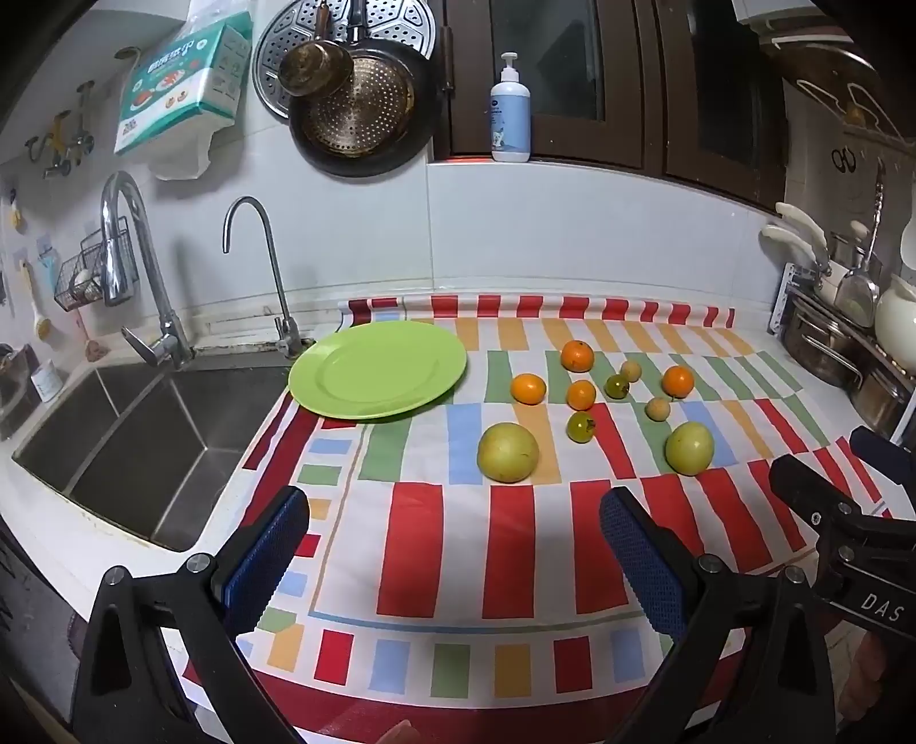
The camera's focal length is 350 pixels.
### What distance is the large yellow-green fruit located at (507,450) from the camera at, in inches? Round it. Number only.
11

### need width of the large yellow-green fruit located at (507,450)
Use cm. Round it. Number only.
5

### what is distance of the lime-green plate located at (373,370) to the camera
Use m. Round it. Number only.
0.43

